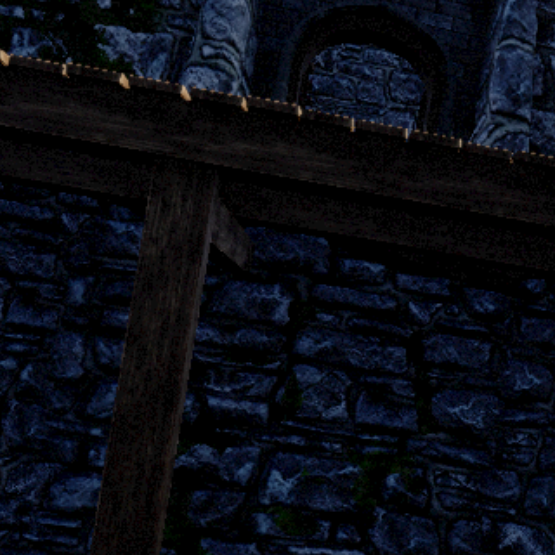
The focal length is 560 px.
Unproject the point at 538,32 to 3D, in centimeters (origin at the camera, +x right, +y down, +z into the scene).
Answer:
(297, -277, 622)

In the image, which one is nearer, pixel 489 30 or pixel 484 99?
pixel 484 99

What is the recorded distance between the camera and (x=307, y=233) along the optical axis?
4.79 m

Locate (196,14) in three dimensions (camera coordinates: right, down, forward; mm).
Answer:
(-776, -2756, 6619)

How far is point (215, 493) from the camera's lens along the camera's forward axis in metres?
5.21

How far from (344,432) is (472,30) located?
17.7 ft

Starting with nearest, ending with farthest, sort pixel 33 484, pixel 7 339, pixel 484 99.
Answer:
pixel 33 484 < pixel 7 339 < pixel 484 99

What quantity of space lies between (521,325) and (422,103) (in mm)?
3598

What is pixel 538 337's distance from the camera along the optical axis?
5.45m

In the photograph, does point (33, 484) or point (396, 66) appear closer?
point (33, 484)

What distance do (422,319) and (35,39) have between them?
500 centimetres

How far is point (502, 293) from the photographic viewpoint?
573cm

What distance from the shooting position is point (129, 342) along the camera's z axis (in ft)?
11.0

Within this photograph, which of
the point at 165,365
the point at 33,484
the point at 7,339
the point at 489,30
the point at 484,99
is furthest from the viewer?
the point at 489,30

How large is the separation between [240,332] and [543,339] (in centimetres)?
315

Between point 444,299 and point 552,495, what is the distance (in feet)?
7.51

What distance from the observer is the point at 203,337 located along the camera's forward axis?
5.64 metres

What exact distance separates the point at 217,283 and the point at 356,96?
1036 centimetres

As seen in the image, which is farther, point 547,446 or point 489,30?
point 489,30

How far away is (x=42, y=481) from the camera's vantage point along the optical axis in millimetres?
5390

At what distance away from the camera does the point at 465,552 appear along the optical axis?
4.96m

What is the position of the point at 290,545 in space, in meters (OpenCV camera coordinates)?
(0.12, 2.55, 5.07)

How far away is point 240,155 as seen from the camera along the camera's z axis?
3369 millimetres
